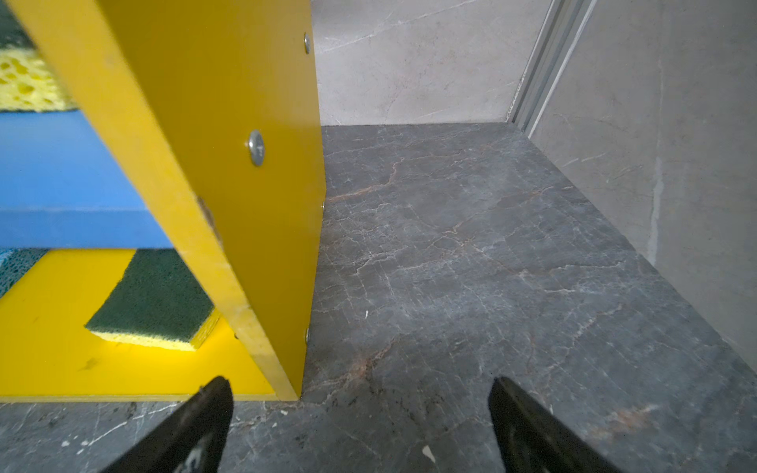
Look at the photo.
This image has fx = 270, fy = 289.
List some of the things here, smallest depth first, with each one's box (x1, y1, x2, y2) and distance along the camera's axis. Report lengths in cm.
1. green and yellow sponge: [85, 250, 219, 351], 16.6 cm
2. yellow wooden shelf: [0, 250, 276, 402], 16.7 cm

